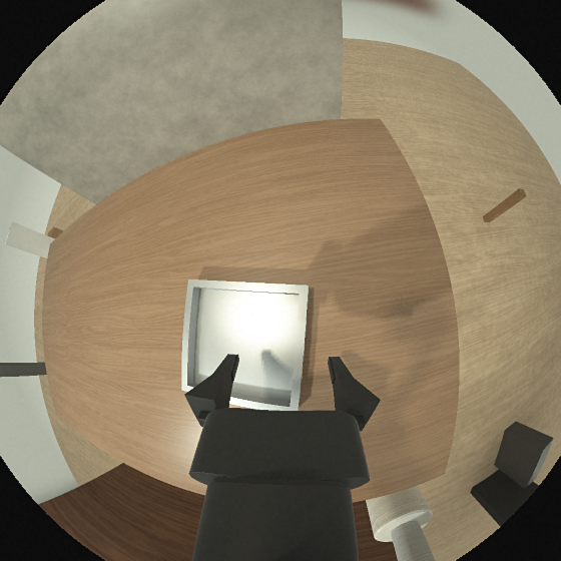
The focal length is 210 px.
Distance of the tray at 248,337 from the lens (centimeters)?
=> 19.2 cm.
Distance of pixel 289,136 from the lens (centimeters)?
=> 23.5 cm.
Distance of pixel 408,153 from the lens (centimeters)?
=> 107.0 cm.
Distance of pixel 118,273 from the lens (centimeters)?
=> 24.3 cm.
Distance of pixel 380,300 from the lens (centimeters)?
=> 18.1 cm.
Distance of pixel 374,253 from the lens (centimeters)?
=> 19.0 cm.
